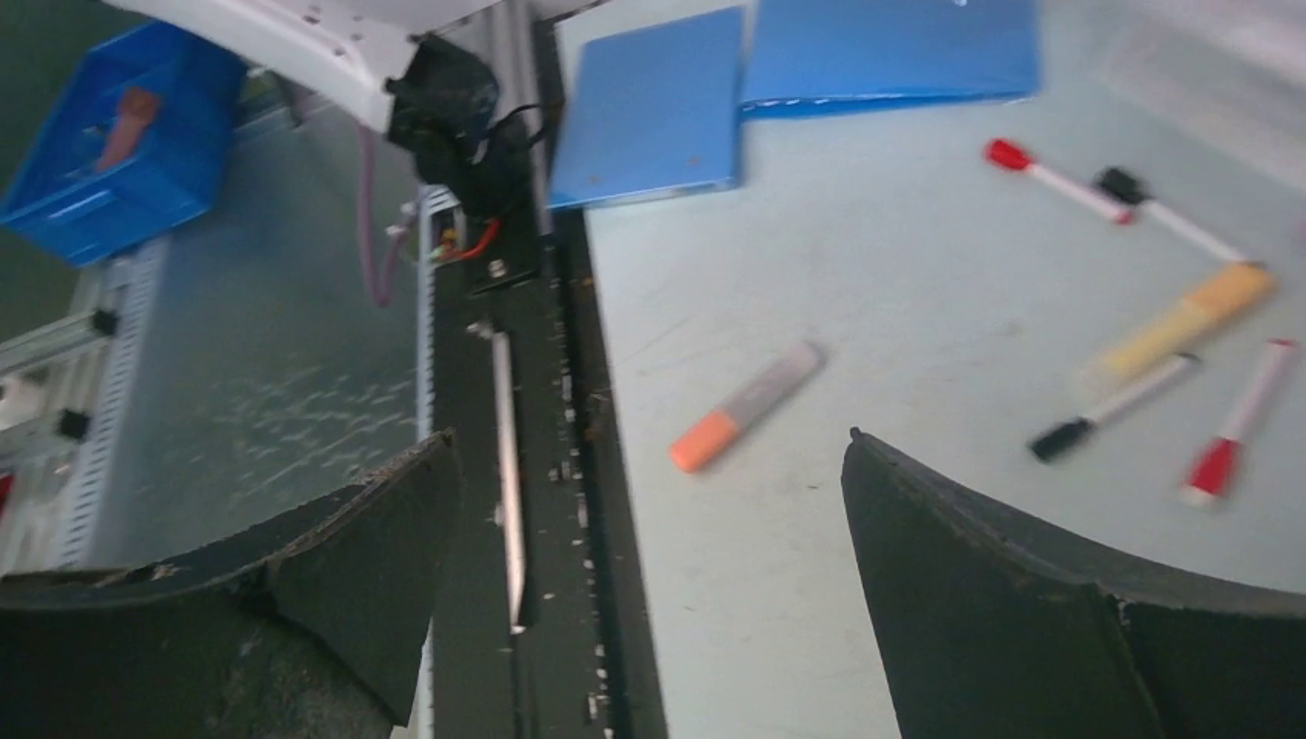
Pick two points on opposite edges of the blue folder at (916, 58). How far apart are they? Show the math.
True size ~ 22.2 cm
Endpoints: (752, 58), (1038, 58)
Size in pixels = 1038 - 752 = 286 px
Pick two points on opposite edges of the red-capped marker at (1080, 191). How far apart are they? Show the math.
True size ~ 10.4 cm
Endpoints: (989, 146), (1133, 218)
Size in pixels = sqrt((1133 - 989)**2 + (218 - 146)**2) = 161 px
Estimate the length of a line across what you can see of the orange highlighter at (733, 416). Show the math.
True size ~ 12.3 cm
Endpoints: (676, 465), (815, 348)
Size in pixels = sqrt((815 - 676)**2 + (465 - 348)**2) = 182 px
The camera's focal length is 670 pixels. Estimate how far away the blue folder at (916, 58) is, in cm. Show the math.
Distance from the camera = focal length * true size / size in pixels = 670 * 22.2 / 286 = 52.0 cm
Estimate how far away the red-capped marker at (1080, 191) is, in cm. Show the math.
Distance from the camera = focal length * true size / size in pixels = 670 * 10.4 / 161 = 43.3 cm
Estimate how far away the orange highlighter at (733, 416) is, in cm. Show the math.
Distance from the camera = focal length * true size / size in pixels = 670 * 12.3 / 182 = 45.3 cm
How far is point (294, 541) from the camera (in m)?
0.085
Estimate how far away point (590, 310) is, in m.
0.545
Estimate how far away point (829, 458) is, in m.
0.420
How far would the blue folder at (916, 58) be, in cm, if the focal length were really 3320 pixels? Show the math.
Distance from the camera = focal length * true size / size in pixels = 3320 * 22.2 / 286 = 257.7 cm
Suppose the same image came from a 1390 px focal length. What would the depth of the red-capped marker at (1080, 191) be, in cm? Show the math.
Distance from the camera = focal length * true size / size in pixels = 1390 * 10.4 / 161 = 89.8 cm
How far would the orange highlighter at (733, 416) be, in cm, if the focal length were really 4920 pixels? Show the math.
Distance from the camera = focal length * true size / size in pixels = 4920 * 12.3 / 182 = 332.5 cm
